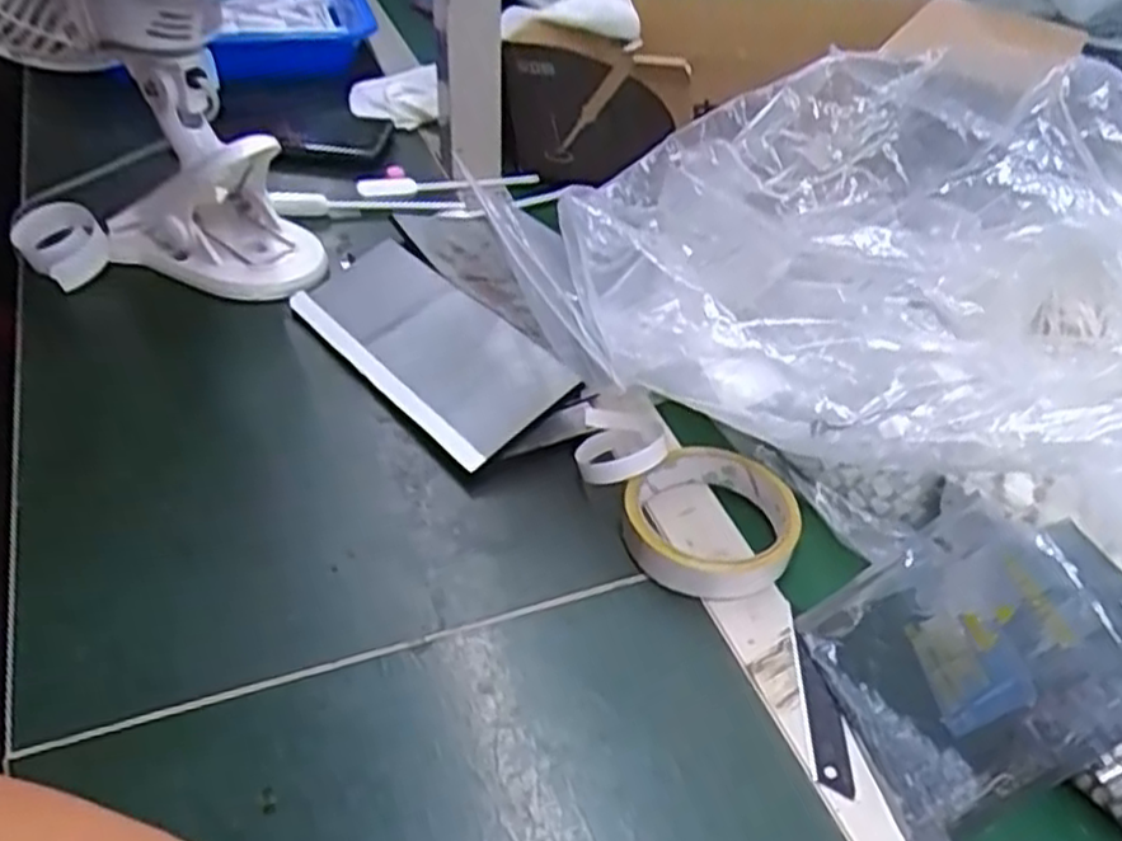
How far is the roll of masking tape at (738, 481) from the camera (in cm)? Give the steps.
Opposite edges: (621, 523), (802, 523)
Real size ≈ 9.5 cm
Size in pixels = 802 - 621 = 181 px
Focal length ≈ 920 px
Distance = focal length · real size / size in pixels = 920 · 9.5 / 181 = 48.3 cm
